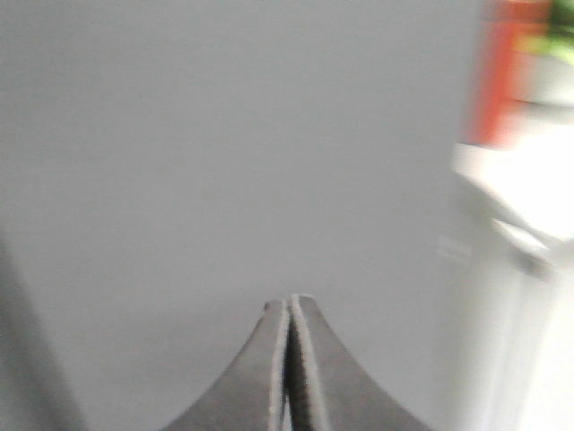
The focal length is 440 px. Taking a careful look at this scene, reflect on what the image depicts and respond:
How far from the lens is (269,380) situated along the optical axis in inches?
2.96

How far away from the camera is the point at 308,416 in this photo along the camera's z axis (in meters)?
0.067

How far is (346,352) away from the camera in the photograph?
0.083 metres

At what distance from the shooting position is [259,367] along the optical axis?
7.9 centimetres

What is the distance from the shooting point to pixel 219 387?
0.240ft

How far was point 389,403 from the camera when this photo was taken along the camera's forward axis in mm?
67

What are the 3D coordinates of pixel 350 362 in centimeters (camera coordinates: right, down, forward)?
(1.2, 2.9, 8.2)

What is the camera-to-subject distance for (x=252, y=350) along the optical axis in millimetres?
85

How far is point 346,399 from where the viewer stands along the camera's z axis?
0.069m

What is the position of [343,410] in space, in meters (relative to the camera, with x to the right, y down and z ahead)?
(0.009, 0.030, 0.066)

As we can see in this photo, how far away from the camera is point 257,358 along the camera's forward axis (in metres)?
0.082
